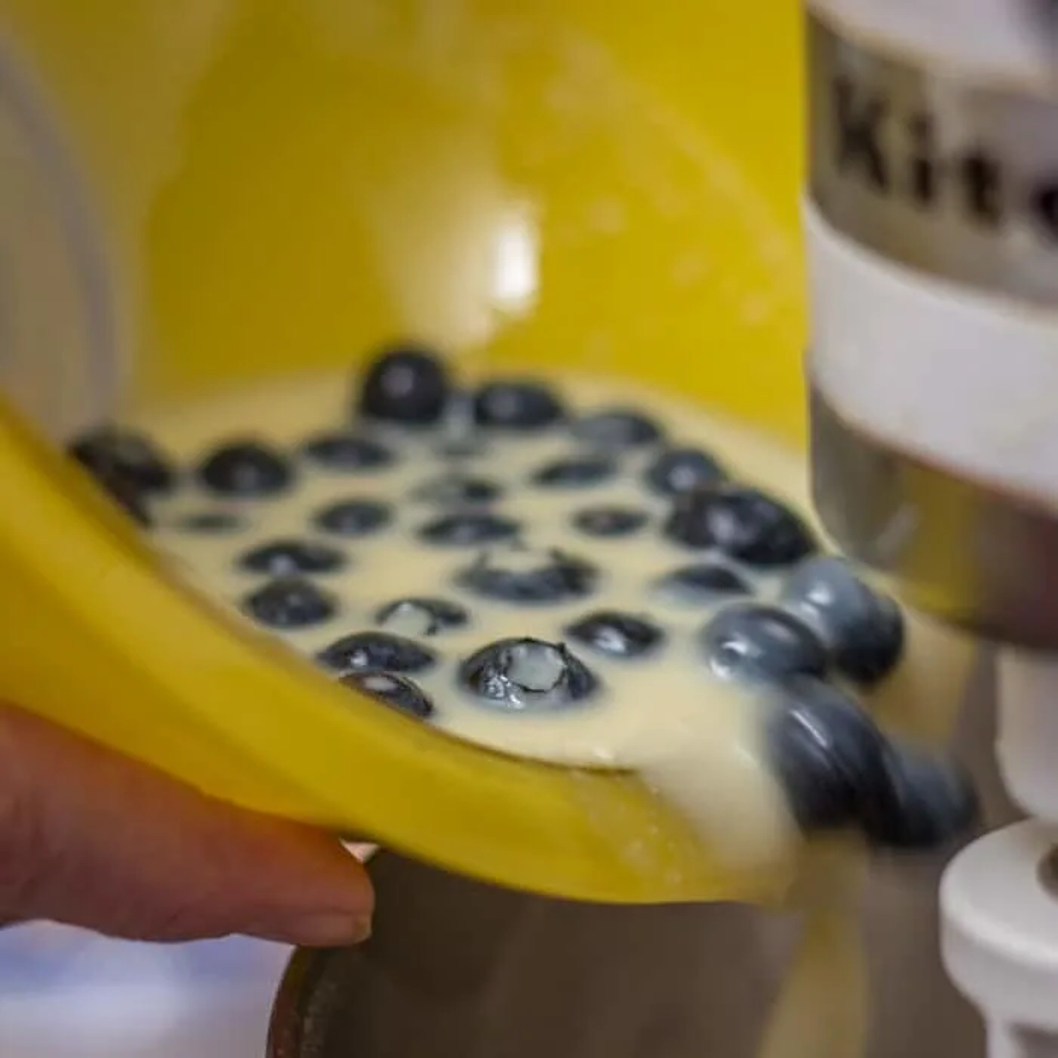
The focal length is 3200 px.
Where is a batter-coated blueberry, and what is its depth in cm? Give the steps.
Pixel: (741, 526)
Edges: (671, 511), (815, 543)
Span in pixels = sqrt((815 - 671)**2 + (543 - 511)**2) = 148 px
True span ~ 1.7 cm
Distance = focal length * true span / span in pixels = 3200 * 1.7 / 148 = 36.8 cm
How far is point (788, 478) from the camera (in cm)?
39.5
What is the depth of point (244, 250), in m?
0.42
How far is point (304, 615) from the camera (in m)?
0.35
